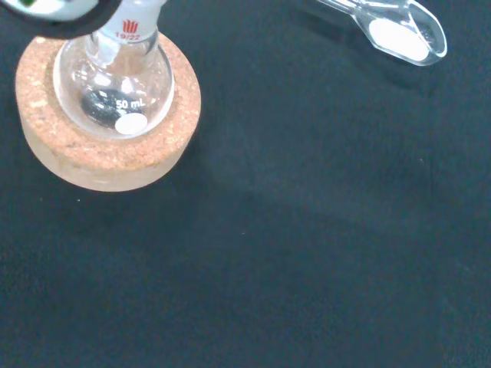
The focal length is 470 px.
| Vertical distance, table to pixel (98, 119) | 3.5 cm. |
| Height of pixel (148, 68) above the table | 5.4 cm. |
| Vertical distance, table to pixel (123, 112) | 3.8 cm. |
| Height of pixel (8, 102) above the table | 0.0 cm. |
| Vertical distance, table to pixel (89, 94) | 3.9 cm. |
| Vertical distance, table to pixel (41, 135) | 2.9 cm. |
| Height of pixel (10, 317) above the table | 0.0 cm. |
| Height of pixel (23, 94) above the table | 2.9 cm. |
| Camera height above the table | 21.8 cm. |
